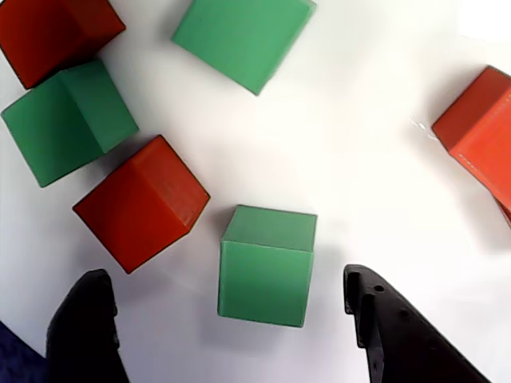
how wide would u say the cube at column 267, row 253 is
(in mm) About 21 mm
